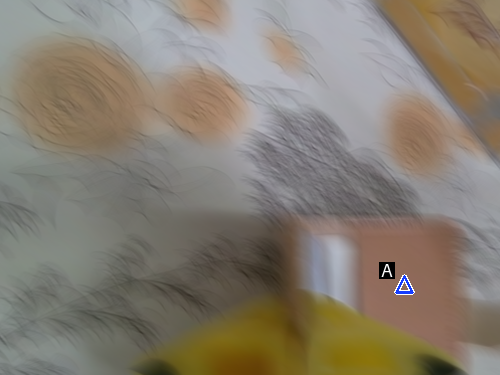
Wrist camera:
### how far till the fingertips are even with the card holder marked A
5.9 cm.

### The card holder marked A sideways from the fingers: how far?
4.6 cm right.

